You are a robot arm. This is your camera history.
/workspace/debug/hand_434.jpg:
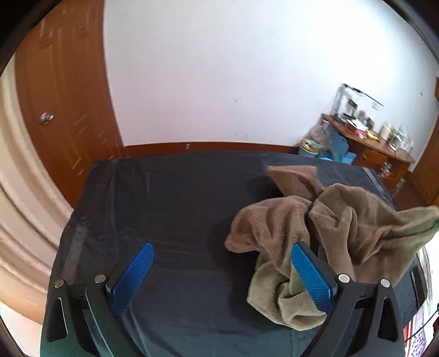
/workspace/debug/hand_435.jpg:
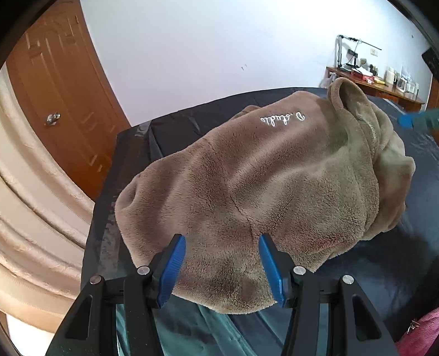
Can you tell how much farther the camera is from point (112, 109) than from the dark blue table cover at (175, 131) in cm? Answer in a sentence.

The gap is 74.5 centimetres.

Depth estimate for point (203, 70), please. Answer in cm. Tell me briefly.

Close to 125.3 centimetres.

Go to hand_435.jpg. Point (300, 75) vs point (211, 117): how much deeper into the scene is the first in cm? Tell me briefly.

By about 88.0 centimetres.

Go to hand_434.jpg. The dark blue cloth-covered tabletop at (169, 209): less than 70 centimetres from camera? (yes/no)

yes

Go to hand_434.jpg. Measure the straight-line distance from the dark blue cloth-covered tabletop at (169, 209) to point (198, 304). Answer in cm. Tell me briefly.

Just about 21.9 centimetres.

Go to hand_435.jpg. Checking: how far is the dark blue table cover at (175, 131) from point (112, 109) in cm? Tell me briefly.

Somewhere around 120.1 centimetres.

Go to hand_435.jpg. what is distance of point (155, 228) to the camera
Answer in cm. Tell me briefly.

Approximately 12.7 centimetres.

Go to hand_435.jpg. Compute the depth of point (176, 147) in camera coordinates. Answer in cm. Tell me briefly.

Around 36.9 centimetres.

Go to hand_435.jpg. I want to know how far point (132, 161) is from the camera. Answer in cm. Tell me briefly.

37.4 centimetres or so.

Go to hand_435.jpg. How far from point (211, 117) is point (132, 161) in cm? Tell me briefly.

Approximately 23.2 centimetres.

